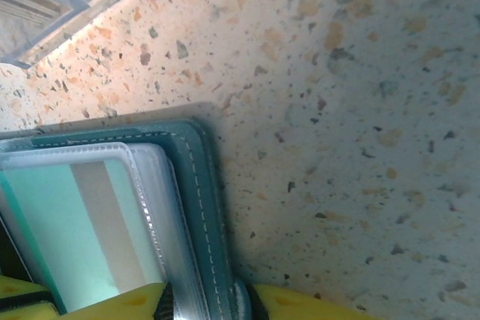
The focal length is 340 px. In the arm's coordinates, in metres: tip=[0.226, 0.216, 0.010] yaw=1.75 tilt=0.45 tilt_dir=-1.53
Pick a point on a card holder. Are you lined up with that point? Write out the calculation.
Card holder: pixel (195, 171)
Spot straight below the gripper: (209, 299)
Error right in the image ≈ -0.002 m
Error up in the image ≈ 0.038 m
Image right, in the arm's axes = (cos(yaw), sin(yaw)) = (cos(1.75), sin(1.75)) = (-0.178, 0.984)
Image up, in the arm's axes = (-sin(yaw), cos(yaw)) = (-0.984, -0.178)
Move = error right × image right + error up × image up = -0.002 × (-0.178, 0.984) + 0.038 × (-0.984, -0.178) = (-0.037, -0.009) m
Target = tip + move = (0.226, 0.216) + (-0.037, -0.009) = (0.189, 0.207) m
Distance to move = √((-0.037)² + (-0.009)²) = 0.038 m
Lined up (within 0.02 m)? 0.038 ≥ 0.02, so no
